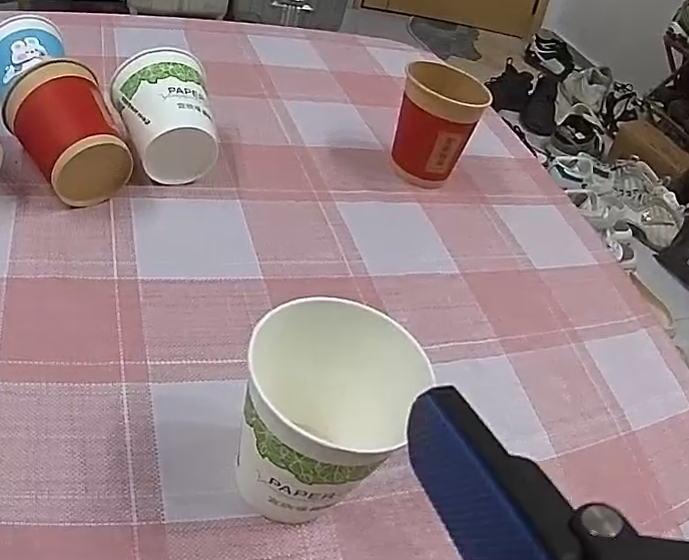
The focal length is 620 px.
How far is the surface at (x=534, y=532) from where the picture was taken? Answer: The distance between the lens and the surface at (x=534, y=532) is 8.3 cm.
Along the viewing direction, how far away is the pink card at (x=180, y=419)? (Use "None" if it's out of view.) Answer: None
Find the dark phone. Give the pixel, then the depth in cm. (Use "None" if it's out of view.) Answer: None
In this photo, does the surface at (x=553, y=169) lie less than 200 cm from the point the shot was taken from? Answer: Yep.
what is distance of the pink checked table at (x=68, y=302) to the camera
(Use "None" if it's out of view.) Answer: The pink checked table at (x=68, y=302) sits 31.5 cm from the camera.
